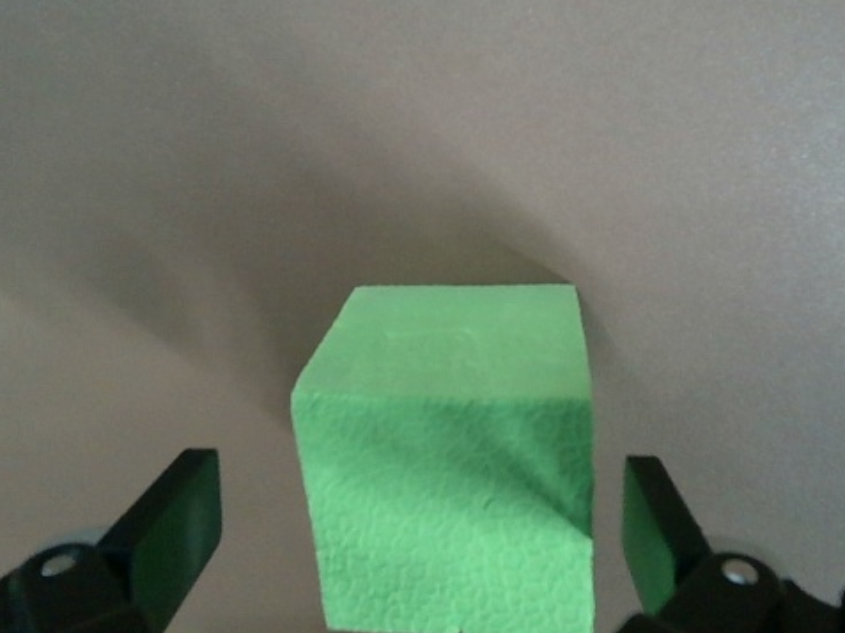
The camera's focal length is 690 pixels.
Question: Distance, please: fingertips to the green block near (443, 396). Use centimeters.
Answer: Approximately 4.7 centimeters.

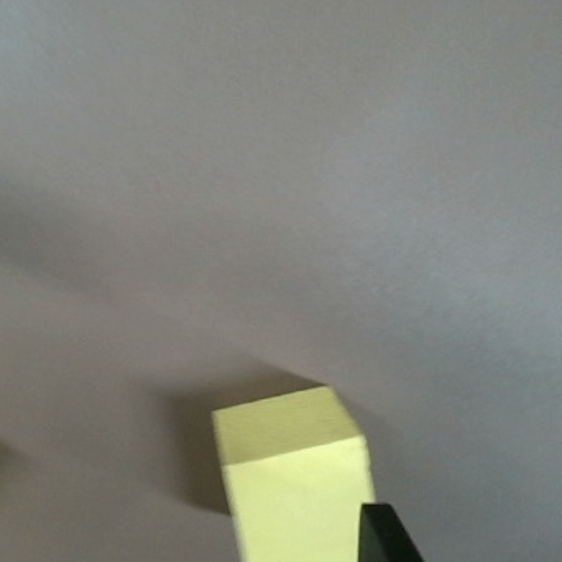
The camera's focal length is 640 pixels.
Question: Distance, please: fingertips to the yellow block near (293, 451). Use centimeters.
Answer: Approximately 11.0 centimeters.

